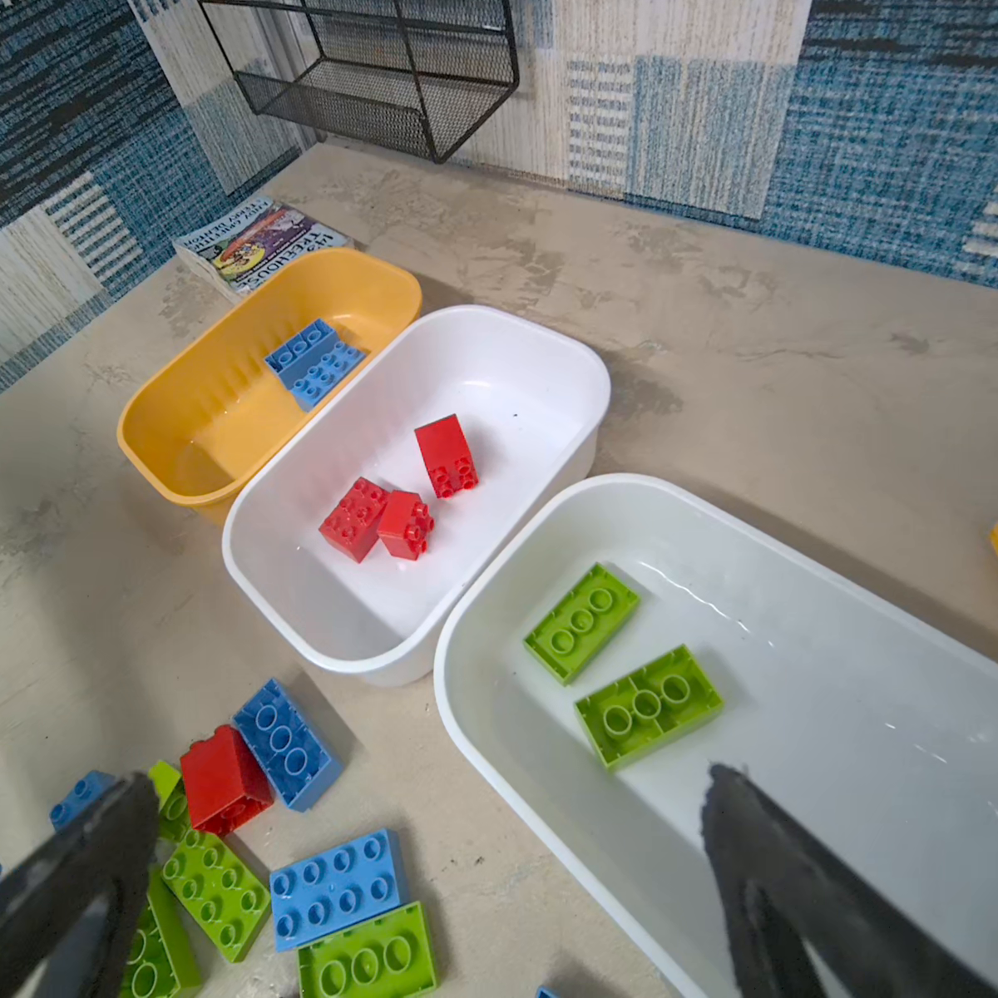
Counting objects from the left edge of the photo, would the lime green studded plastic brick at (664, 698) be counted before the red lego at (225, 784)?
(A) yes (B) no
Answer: (B)
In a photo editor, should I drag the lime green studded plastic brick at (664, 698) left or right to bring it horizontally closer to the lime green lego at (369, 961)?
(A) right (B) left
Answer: (B)
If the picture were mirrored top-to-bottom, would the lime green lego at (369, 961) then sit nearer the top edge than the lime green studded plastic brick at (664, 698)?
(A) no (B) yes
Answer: (B)
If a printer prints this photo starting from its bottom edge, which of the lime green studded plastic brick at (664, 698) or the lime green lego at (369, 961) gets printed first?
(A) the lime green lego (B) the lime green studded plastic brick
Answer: (A)
